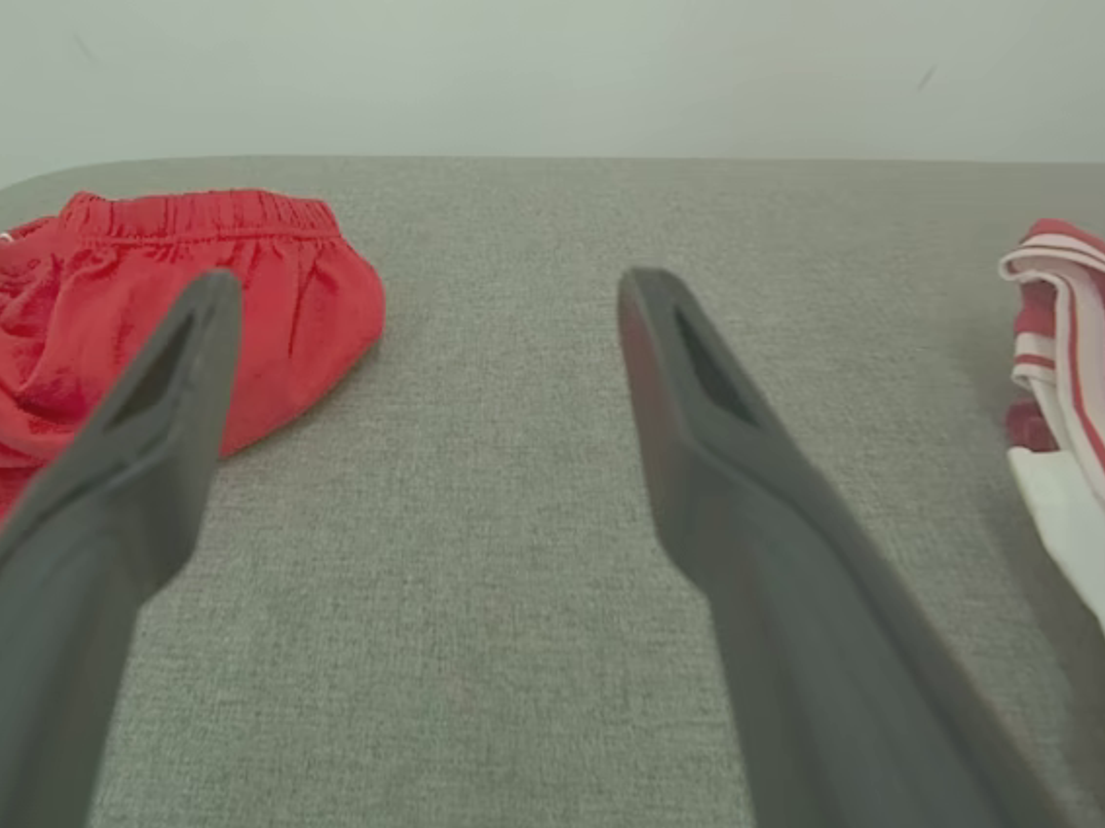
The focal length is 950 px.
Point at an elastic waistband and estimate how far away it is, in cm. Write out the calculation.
Location: (223, 211)
Endpoints: (59, 219), (332, 212)
Size in pixels = √((332 − 59)² + (219 − 212)²) = 273 px
Real size ≈ 9.1 cm
Distance = focal length × real size / size in pixels = 950 × 9.1 / 273 = 31.7 cm
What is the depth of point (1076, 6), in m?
0.60
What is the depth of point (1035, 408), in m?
0.28
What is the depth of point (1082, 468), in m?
0.24
